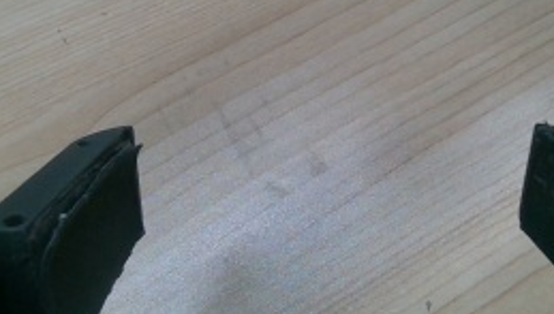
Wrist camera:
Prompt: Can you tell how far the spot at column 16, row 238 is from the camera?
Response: 0.062 m

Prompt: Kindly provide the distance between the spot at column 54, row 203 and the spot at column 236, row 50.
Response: 0.120 m

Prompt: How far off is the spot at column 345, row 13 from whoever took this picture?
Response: 0.179 m

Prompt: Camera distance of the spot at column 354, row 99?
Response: 0.166 m

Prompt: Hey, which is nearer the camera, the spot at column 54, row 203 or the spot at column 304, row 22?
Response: the spot at column 54, row 203

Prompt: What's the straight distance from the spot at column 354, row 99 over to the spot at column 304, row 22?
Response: 0.039 m

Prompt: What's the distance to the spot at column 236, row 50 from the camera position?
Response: 0.177 m

